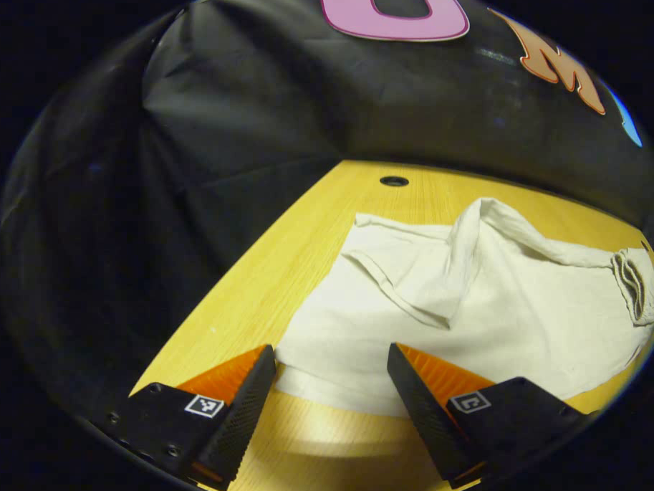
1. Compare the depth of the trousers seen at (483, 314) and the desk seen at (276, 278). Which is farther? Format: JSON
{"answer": "desk"}
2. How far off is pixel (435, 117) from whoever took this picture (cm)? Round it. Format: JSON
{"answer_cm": 34}
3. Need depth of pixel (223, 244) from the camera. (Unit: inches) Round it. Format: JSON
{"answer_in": 23}
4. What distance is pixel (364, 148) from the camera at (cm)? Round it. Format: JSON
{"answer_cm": 45}
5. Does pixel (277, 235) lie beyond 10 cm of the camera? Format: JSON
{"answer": true}
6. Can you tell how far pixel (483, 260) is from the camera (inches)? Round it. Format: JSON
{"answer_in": 7}
